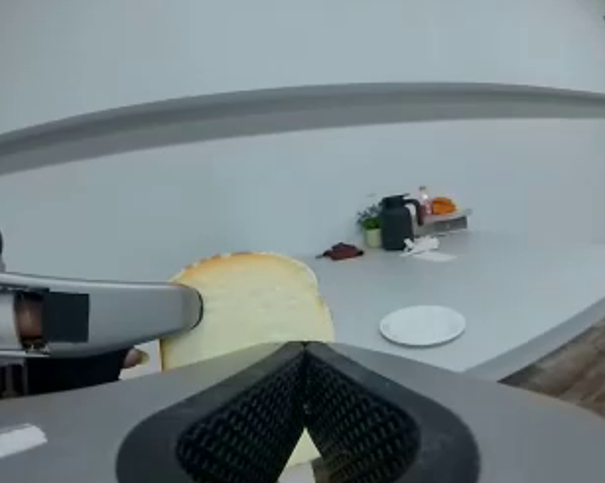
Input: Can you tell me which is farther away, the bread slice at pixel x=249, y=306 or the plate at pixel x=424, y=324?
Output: The more distant is the plate.
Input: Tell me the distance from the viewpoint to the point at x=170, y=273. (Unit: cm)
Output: Around 124.1 centimeters.
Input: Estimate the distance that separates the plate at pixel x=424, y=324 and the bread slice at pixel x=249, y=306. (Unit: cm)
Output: I get 44.3 centimeters.
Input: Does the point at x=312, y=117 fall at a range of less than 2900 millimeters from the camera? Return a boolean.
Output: True
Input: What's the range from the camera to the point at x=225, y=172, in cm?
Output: 122.7 centimeters, roughly.
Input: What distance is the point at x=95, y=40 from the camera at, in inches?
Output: Close to 37.1 inches.
